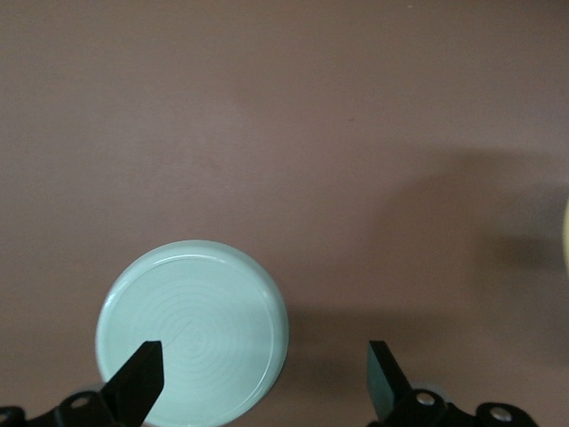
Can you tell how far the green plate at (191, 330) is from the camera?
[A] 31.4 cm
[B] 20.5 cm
A
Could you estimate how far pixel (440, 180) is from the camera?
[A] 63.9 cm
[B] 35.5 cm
B
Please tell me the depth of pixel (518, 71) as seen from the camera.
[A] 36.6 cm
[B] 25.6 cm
A
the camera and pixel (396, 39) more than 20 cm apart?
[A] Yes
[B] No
A
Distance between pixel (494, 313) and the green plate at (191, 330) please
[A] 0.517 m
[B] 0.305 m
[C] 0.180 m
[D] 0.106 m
B
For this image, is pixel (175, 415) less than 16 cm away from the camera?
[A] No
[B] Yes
A
